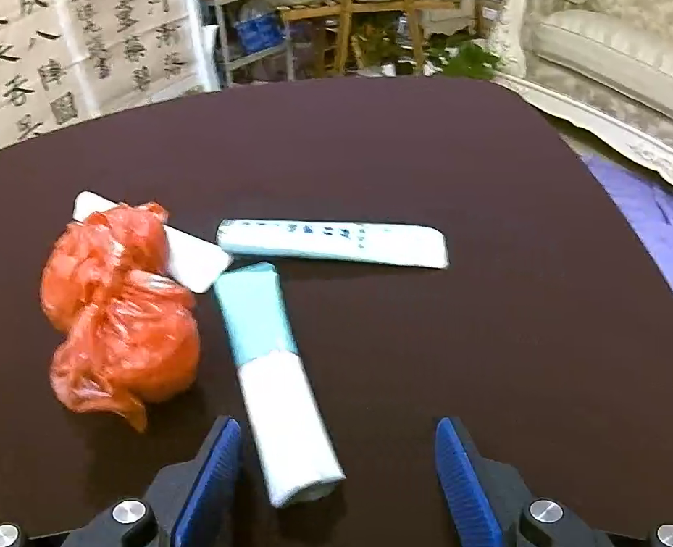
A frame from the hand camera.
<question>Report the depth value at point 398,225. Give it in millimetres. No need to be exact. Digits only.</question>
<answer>185</answer>
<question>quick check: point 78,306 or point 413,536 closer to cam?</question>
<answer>point 413,536</answer>
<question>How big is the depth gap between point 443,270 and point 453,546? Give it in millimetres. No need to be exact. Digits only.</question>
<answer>72</answer>
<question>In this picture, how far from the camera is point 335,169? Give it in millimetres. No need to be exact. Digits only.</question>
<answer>226</answer>
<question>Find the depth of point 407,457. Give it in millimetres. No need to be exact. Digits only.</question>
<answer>120</answer>
